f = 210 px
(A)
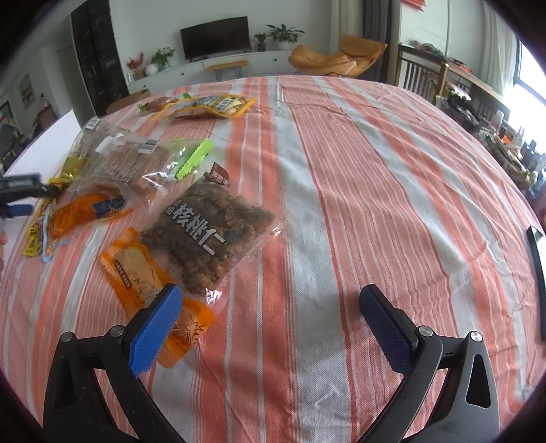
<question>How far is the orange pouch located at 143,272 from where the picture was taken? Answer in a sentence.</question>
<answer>The distance between the lens and the orange pouch located at 143,272 is 4.7 in.</answer>
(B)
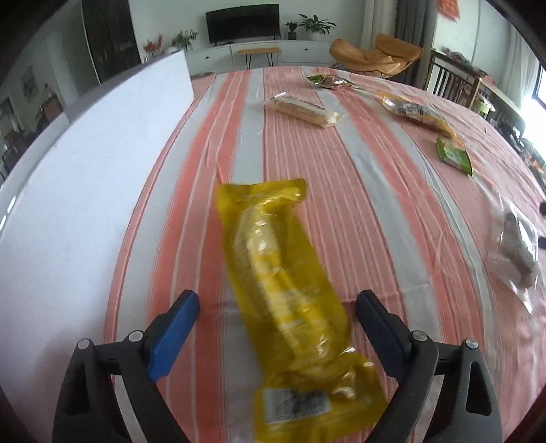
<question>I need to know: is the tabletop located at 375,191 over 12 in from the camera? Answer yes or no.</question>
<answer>No.</answer>
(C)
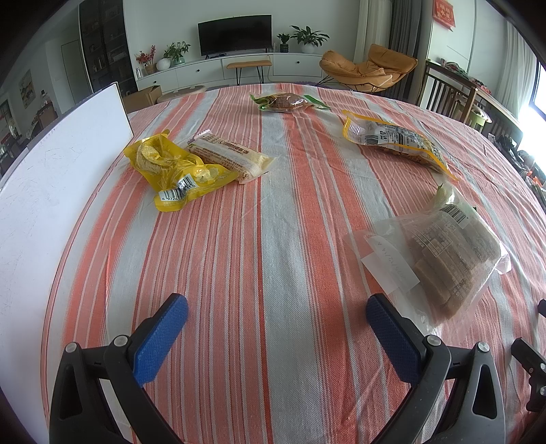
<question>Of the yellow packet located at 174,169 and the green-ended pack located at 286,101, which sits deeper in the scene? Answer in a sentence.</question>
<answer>Measured from the camera, the farther of the yellow packet located at 174,169 and the green-ended pack located at 286,101 is the green-ended pack.</answer>
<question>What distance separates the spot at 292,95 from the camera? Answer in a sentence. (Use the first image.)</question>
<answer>The z-distance from the camera to the spot at 292,95 is 12.6 in.</answer>
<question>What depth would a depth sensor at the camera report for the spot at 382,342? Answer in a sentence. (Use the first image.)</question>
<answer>Judging by eye, the spot at 382,342 is 2.9 in from the camera.</answer>
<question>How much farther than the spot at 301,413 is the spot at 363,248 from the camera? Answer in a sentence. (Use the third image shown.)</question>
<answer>The camera's distance to the spot at 363,248 is greater than its distance to the spot at 301,413 by 2.2 in.</answer>
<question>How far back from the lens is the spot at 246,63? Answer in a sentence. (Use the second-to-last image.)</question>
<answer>Looking through the camera, the spot at 246,63 is about 71.5 in away.</answer>
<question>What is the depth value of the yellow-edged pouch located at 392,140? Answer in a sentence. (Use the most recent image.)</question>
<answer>The distance from the camera to the yellow-edged pouch located at 392,140 is 7.3 in.</answer>
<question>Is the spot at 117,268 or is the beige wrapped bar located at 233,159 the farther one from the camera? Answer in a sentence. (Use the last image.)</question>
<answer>Seen from the camera, of the spot at 117,268 and the beige wrapped bar located at 233,159 the further one is the beige wrapped bar located at 233,159.</answer>
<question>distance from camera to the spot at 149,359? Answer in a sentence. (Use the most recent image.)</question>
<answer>The spot at 149,359 appears at a camera distance of 2.4 in.</answer>
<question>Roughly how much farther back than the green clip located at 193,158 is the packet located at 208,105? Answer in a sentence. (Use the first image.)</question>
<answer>The packet located at 208,105 is more remote from the camera than the green clip located at 193,158 by 2.7 in.</answer>
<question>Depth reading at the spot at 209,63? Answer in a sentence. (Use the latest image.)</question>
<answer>The distance from the camera to the spot at 209,63 comes out to 68.0 in.</answer>
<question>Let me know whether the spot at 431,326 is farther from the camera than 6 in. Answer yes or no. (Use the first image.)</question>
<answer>No.</answer>
